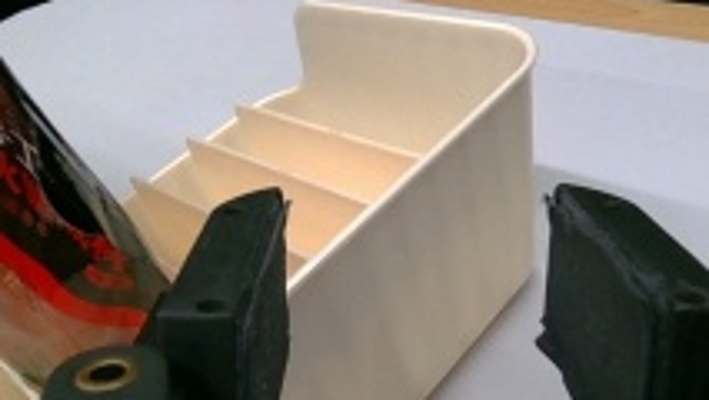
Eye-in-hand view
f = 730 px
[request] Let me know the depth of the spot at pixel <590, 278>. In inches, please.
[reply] Approx. 3.3 inches
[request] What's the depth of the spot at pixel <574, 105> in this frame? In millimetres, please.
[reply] Approx. 354 millimetres
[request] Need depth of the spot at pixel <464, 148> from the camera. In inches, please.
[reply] Approx. 7.8 inches
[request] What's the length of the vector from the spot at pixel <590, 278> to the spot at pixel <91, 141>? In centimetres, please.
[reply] Approx. 40.8 centimetres
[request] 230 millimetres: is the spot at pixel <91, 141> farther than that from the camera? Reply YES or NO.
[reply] YES
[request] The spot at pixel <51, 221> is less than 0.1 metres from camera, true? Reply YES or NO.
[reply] NO
